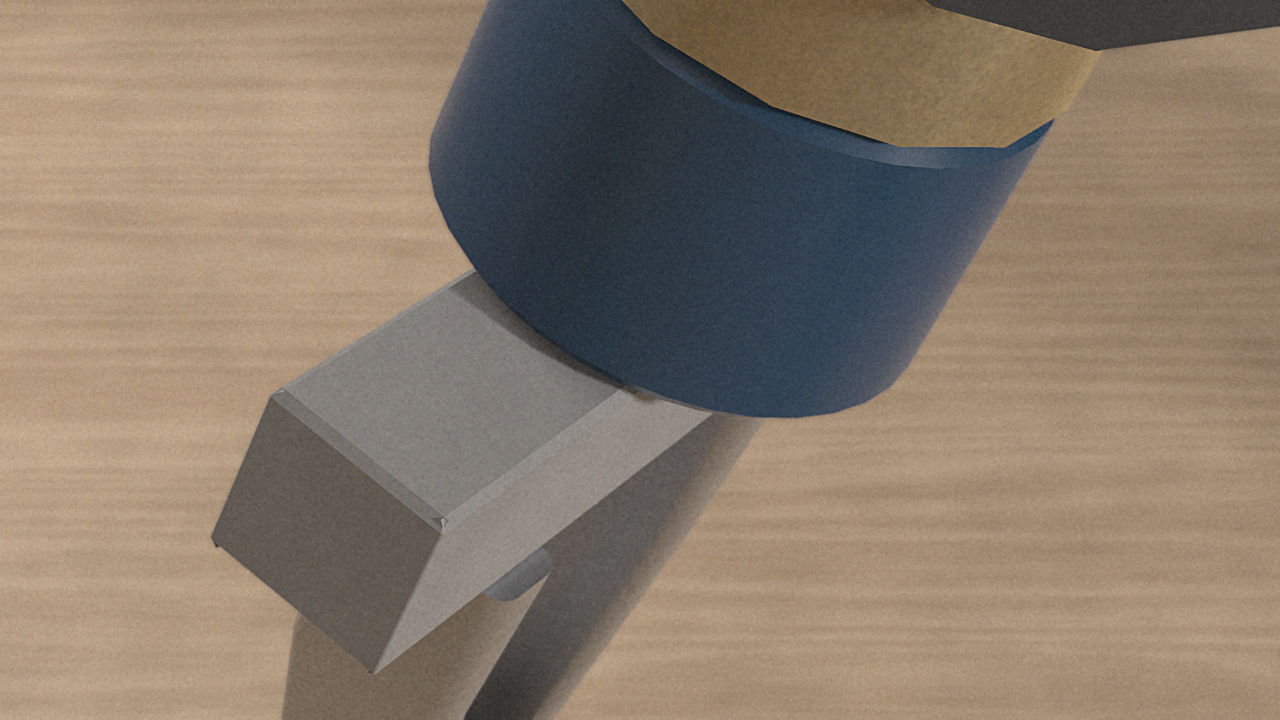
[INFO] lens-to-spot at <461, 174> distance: 36 cm
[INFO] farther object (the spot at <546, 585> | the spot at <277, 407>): The spot at <546, 585>
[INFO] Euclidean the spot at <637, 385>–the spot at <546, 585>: 10 cm
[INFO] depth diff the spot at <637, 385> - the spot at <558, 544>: -9 cm
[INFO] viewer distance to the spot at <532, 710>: 45 cm
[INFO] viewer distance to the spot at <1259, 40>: 76 cm
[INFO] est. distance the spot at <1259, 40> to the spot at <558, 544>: 37 cm
